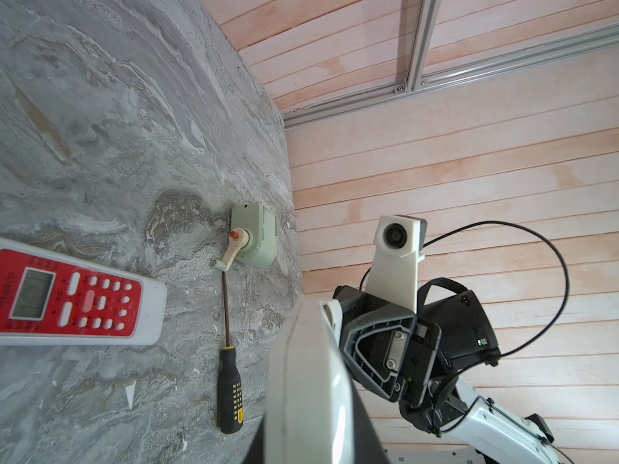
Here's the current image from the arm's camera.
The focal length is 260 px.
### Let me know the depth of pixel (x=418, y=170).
Maybe 75.5 centimetres.

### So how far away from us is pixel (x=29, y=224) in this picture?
I'd estimate 17.5 centimetres.

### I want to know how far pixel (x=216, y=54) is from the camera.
Roughly 44.6 centimetres.

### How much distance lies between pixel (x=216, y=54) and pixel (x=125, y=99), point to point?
24.3 centimetres or so.

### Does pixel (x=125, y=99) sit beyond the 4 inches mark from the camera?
Yes.

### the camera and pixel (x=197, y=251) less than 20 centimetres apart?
No.

